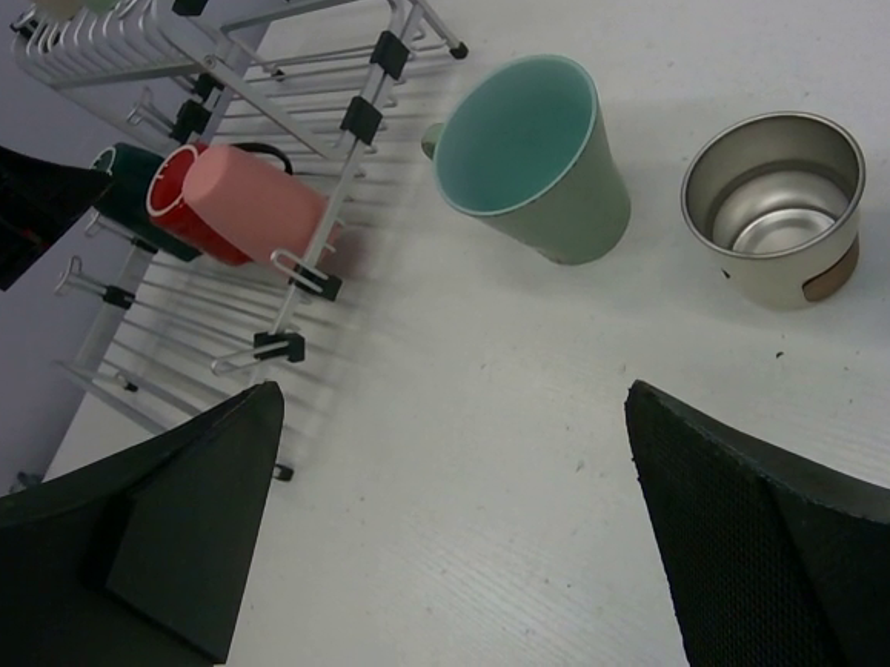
- When shrinking the frame from the left edge only, which survives the crop longest, the light blue mug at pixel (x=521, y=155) or the pink cup at pixel (x=265, y=212)?
= the light blue mug
- In the camera image, which way does the gripper travel when it goes straight from the red cup at pixel (x=172, y=214) over to the light blue mug: left or right?
= right
- Is the horizontal gap from the pink cup at pixel (x=265, y=212) to the left edge bigger than half the image width?
= no
- After turning this image 90 degrees to the left, is the red cup at pixel (x=172, y=214) in the top or bottom half?
= bottom
